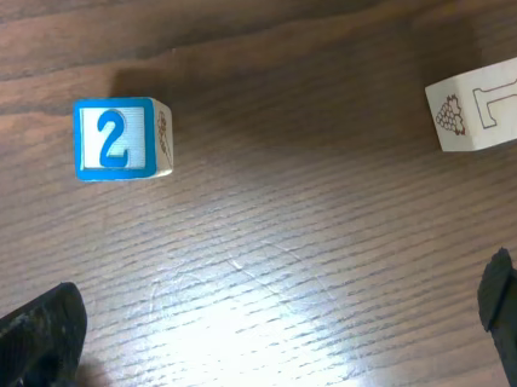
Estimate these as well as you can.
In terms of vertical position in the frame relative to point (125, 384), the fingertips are further up.
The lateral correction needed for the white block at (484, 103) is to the right.
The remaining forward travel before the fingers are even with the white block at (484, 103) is 3 inches.
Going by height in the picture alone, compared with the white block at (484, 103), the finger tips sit lower.
